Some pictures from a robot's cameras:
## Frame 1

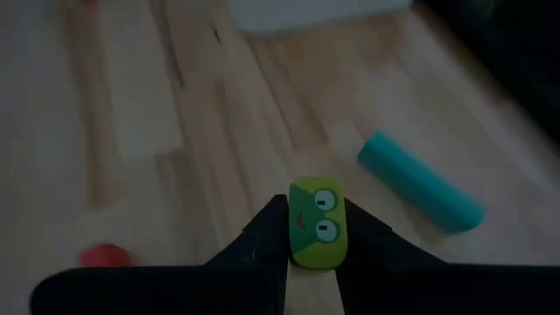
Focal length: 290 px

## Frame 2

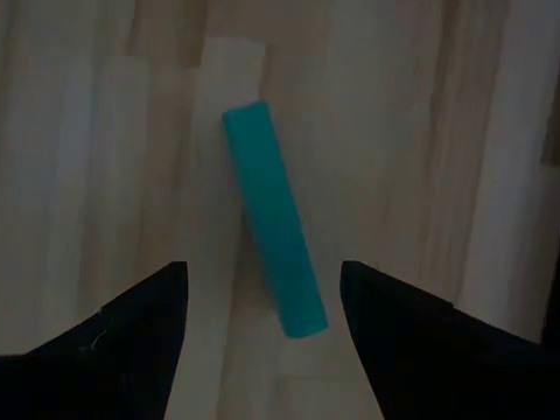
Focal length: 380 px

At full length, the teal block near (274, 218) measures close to 3.0 in.
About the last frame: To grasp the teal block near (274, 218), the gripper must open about 0.6 in.
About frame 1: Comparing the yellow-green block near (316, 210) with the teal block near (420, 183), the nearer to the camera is the yellow-green block.
